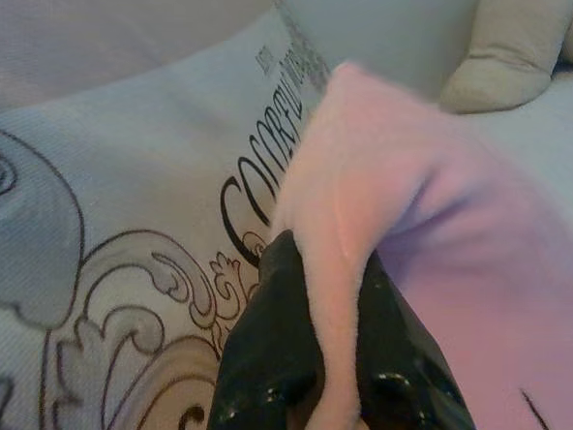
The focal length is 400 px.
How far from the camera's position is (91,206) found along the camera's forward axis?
131mm

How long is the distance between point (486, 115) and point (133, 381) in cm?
94.7

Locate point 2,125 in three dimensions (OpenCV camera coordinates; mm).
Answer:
(-83, -26, 116)

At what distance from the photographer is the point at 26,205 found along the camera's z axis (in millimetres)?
114

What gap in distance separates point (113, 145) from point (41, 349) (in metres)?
0.078

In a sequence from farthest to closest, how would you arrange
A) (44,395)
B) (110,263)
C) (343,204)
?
(110,263)
(44,395)
(343,204)

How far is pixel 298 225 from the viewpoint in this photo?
0.257 ft

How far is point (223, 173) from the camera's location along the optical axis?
0.718 feet

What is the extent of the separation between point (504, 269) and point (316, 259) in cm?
7.3

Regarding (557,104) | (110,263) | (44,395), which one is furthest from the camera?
(557,104)

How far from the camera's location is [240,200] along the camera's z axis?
0.224m

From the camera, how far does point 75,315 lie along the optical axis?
113 mm

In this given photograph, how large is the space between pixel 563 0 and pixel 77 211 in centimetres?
105.6

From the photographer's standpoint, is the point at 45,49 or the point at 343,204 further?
the point at 45,49

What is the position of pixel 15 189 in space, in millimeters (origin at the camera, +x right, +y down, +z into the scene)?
(-77, -7, 113)

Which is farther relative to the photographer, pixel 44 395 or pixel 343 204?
pixel 44 395

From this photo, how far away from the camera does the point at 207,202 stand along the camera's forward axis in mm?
193

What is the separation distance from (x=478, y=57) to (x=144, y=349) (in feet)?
3.322

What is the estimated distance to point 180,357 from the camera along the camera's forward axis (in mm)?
137

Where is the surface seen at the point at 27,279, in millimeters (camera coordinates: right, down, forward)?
(-69, 17, 107)

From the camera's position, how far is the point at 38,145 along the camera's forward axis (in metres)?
0.123

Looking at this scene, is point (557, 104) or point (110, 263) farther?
point (557, 104)

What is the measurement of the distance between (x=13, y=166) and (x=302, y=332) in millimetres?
102
